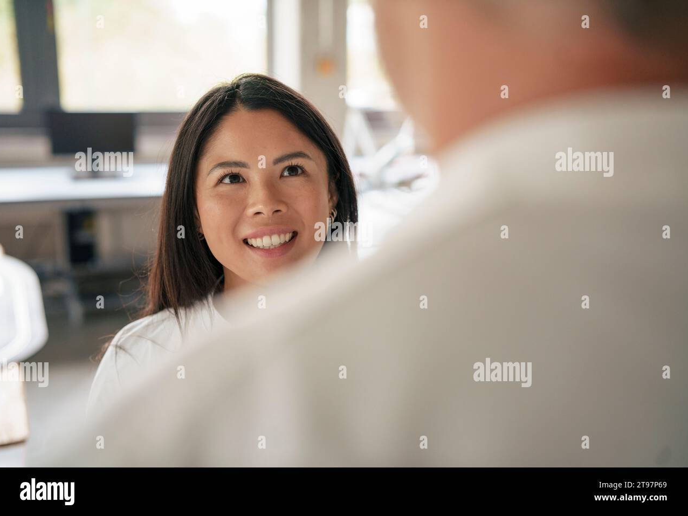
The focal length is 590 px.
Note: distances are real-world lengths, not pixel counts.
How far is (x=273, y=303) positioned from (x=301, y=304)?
0.05ft

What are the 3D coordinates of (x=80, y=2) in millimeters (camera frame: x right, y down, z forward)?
(-1519, -1471, 3393)

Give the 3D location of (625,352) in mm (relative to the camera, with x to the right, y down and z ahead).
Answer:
(111, 37, 233)

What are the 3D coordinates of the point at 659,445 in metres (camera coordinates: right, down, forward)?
(0.14, 0.09, 0.27)

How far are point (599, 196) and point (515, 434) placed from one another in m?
0.11

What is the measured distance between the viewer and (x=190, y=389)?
228mm

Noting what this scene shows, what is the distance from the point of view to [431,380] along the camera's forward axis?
23 centimetres

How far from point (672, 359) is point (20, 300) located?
2.08 m

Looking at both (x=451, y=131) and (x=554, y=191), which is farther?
(x=451, y=131)

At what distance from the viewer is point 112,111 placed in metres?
3.20

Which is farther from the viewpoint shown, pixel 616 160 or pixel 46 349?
pixel 46 349

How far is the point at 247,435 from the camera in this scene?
24 cm

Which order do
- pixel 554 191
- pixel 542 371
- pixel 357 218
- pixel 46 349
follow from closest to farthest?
pixel 554 191, pixel 542 371, pixel 357 218, pixel 46 349

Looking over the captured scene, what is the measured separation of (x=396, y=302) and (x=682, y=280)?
121 mm

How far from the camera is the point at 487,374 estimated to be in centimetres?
26

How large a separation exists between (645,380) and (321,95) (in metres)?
2.57

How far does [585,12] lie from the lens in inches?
10.3

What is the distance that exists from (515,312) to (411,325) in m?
0.04

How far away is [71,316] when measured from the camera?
301 cm

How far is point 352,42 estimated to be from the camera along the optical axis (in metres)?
1.80

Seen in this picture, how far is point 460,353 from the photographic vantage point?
235 mm

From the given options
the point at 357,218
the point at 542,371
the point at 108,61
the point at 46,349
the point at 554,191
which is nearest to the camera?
the point at 554,191

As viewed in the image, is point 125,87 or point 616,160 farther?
point 125,87
